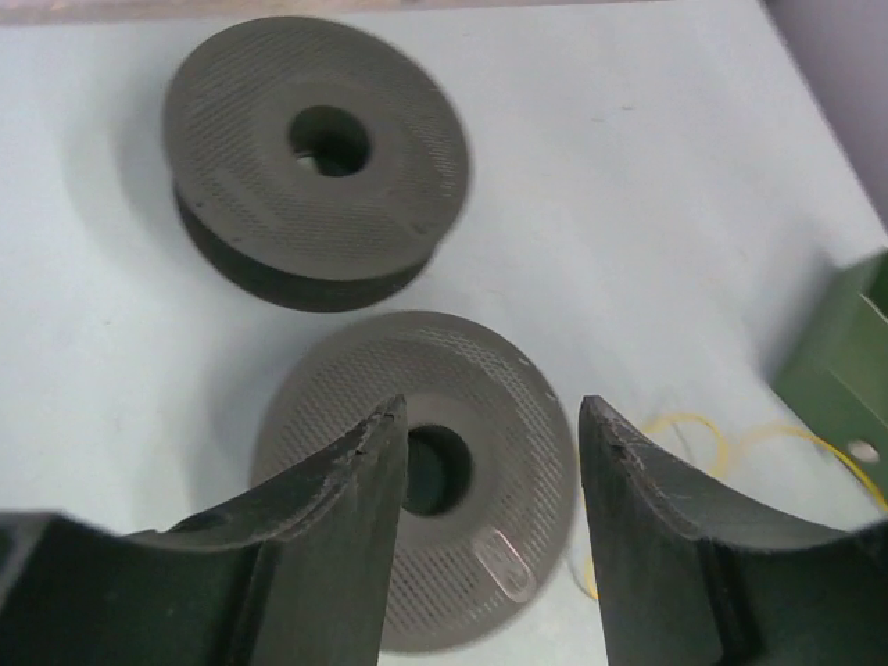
The gripper tips — how far from the dark grey perforated spool @ (317, 144) in centimetres? No need to be exact. Leave out the unit.
=> 32
